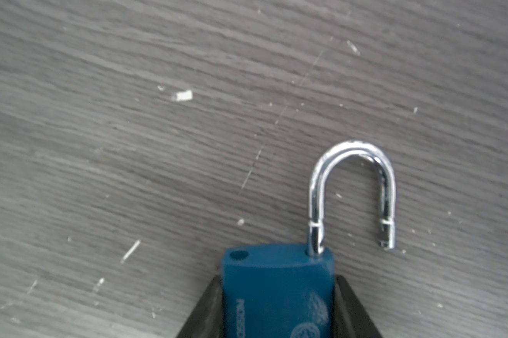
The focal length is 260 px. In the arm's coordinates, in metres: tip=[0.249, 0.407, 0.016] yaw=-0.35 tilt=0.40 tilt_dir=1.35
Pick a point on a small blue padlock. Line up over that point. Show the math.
Small blue padlock: at (276, 279)
Spot straight below the gripper: (275, 289)
Error right in the picture ~ 0.000 m
Error up in the picture ~ 0.011 m
Picture right, in the arm's axes = (cos(yaw), sin(yaw)) = (cos(-0.35), sin(-0.35)) = (0.939, -0.343)
Picture up, in the arm's axes = (-sin(yaw), cos(yaw)) = (0.343, 0.939)
Move = error right * picture right + error up * picture up = 0.000 * (0.939, -0.343) + 0.011 * (0.343, 0.939) = (0.004, 0.010) m
Goal = tip + move = (0.249, 0.407) + (0.004, 0.010) = (0.253, 0.417) m
Distance to move = sqrt(0.004**2 + 0.010**2) = 0.011 m
Lined up already (within 0.02 m)? 0.011 < 0.02, so yes
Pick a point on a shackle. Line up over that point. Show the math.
Shackle: at (348, 149)
Spot straight below the gripper: (275, 289)
Error right in the picture ~ 0.025 m
Error up in the picture ~ 0.048 m
Picture right, in the arm's axes = (cos(yaw), sin(yaw)) = (cos(-0.35), sin(-0.35)) = (0.939, -0.343)
Picture up, in the arm's axes = (-sin(yaw), cos(yaw)) = (0.343, 0.939)
Move = error right * picture right + error up * picture up = 0.025 * (0.939, -0.343) + 0.048 * (0.343, 0.939) = (0.040, 0.036) m
Goal = tip + move = (0.249, 0.407) + (0.040, 0.036) = (0.289, 0.443) m
Distance to move = sqrt(0.040**2 + 0.036**2) = 0.054 m
Lined up already (within 0.02 m)? 0.054 >= 0.02, so no
